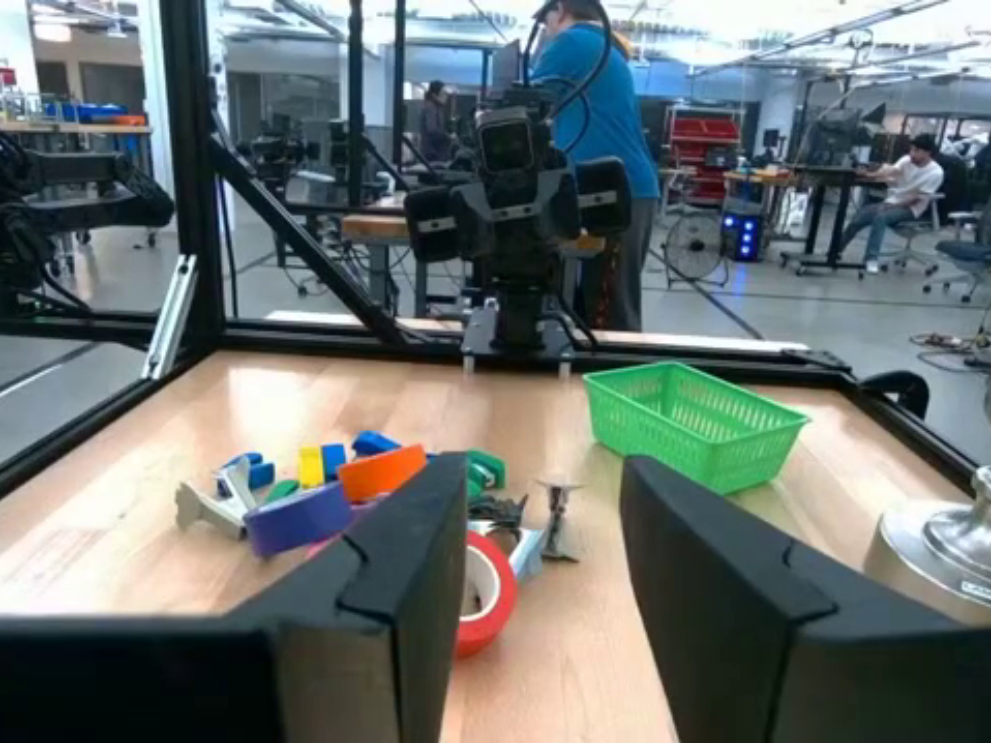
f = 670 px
Prompt: From the wrist camera's view, on which side of the gripper, right or left, could another object sit while sharing the purple roll seen at column 301, row 518's side?
Response: left

Prompt: Relative to the gripper, which way, left or right in the camera view, is the purple roll seen at column 301, row 518's sideways misalignment?
Response: left

